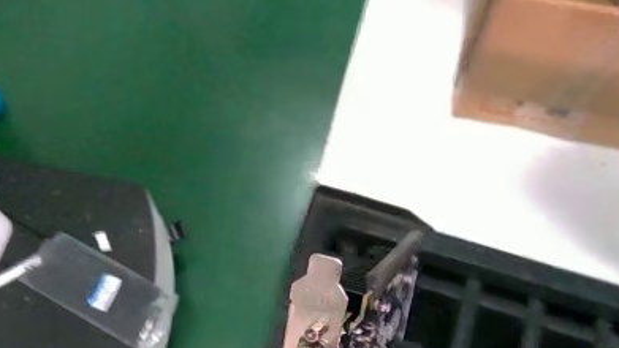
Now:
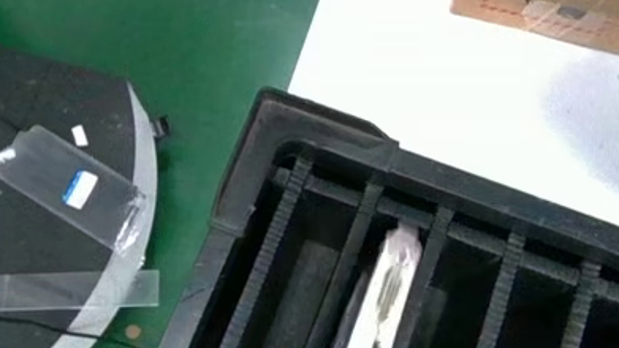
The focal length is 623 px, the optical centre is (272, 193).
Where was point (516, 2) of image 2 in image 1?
[510, 105]
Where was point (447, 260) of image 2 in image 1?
[478, 328]
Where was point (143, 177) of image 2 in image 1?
[163, 279]
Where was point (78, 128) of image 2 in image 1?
[101, 235]
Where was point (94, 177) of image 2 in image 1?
[118, 280]
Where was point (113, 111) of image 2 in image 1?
[133, 217]
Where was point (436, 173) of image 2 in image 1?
[465, 249]
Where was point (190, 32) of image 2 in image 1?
[198, 141]
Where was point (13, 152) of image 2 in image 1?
[39, 259]
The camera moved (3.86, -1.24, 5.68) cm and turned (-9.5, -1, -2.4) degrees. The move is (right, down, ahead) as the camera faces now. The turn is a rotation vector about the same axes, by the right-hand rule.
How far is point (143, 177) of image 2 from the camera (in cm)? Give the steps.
In image 1: (163, 279)
Lens distortion: small
Corrected for the turn = (163, 279) rotated by (9.5, 1, 2.4) degrees = (174, 171)
Disparity in x = 174 - 143 = 31 px
Pixels from centre = 174 - 272 = -98 px
Depth = (focal length * move right - pixels from centre * move ahead) / disparity = (623 * 3.86 - (-98) * 5.68) / 31 = (2404.78 - (-556.64)) / 31 = 2961.42 / 31 = 95.5 cm
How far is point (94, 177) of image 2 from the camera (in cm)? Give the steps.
In image 1: (118, 280)
Lens distortion: small
Corrected for the turn = (118, 280) rotated by (9.5, 1, 2.4) degrees = (129, 170)
Disparity in x = 129 - 94 = 35 px
Pixels from centre = 129 - 272 = -143 px
Depth = (focal length * move right - pixels from centre * move ahead) / disparity = (623 * 3.86 - (-143) * 5.68) / 35 = (2404.78 - (-812.24)) / 35 = 3217.02 / 35 = 91.9 cm
